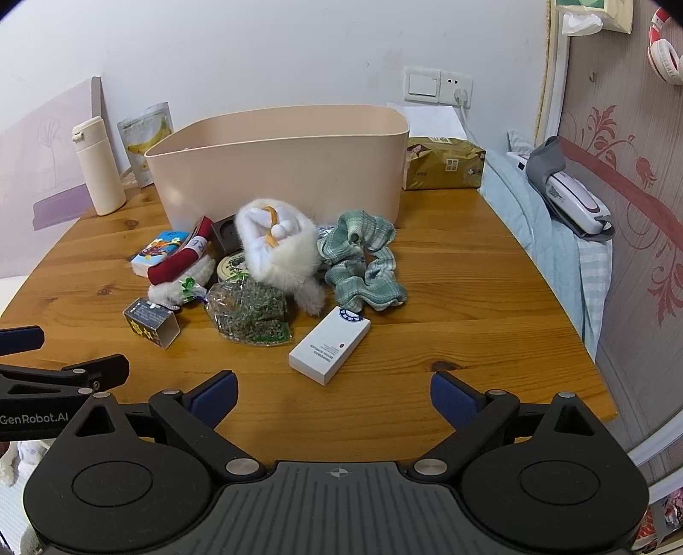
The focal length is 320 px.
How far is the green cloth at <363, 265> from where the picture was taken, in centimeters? 27.1 centimeters.
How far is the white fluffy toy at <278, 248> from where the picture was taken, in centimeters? 23.7 centimeters.
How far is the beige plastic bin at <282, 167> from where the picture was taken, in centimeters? 27.6 centimeters.
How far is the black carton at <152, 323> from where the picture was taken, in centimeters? 22.8 centimeters.
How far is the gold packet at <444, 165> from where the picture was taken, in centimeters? 41.2 centimeters.
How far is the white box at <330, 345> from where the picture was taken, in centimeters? 22.3 centimeters.
